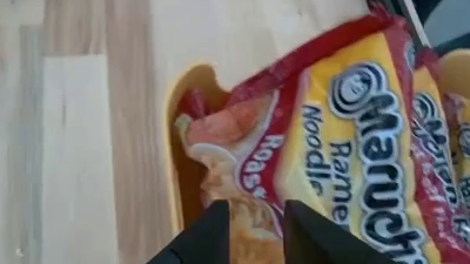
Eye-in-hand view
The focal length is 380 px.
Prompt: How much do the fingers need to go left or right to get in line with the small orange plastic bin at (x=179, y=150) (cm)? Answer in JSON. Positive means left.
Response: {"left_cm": 3.0}

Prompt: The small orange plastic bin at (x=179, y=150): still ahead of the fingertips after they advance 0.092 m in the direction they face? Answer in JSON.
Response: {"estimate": false}

